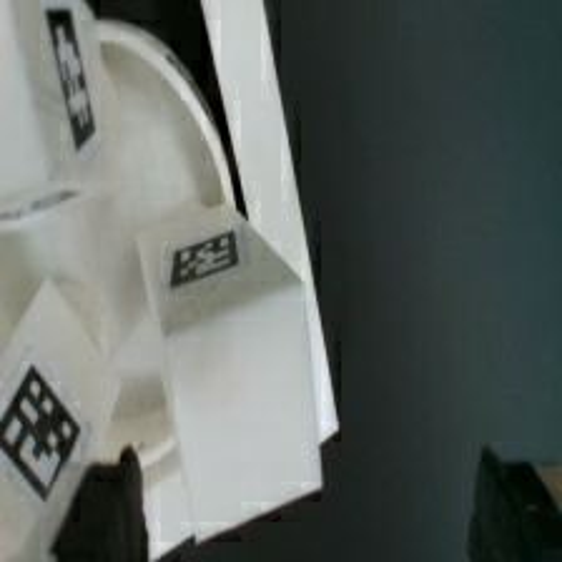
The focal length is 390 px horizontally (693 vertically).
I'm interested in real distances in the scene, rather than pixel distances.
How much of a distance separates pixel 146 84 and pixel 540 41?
18.2 cm

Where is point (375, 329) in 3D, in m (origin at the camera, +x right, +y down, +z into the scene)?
(0.047, 0.016, 0.206)

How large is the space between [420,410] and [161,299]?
0.533 ft

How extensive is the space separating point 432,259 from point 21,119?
7.04 inches

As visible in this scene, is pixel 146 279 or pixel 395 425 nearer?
pixel 146 279

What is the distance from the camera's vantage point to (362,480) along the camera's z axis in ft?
0.735

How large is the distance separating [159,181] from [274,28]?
0.061 meters

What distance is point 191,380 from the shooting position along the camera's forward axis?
3.75 inches

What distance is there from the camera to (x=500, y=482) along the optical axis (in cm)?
7.4

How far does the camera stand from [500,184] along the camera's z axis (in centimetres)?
20.2

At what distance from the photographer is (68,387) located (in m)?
0.137

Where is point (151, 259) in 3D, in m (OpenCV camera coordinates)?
(-0.044, -0.003, 0.131)

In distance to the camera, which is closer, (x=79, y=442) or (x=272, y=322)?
(x=272, y=322)

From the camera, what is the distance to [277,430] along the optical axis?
10.2 centimetres

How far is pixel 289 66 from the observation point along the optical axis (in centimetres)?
17.3

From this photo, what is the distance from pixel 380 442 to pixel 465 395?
5.1 centimetres

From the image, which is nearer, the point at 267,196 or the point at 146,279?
the point at 146,279

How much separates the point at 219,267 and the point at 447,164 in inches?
5.17

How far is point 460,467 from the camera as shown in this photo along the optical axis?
0.234 meters

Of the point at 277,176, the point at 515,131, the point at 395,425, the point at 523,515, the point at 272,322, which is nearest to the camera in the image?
the point at 523,515

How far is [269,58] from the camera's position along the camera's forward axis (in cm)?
14.2

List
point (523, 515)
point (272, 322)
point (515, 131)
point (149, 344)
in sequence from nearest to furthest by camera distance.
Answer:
point (523, 515), point (272, 322), point (149, 344), point (515, 131)

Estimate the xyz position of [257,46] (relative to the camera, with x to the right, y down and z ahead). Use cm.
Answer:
(-1.0, -4.6, 14.1)
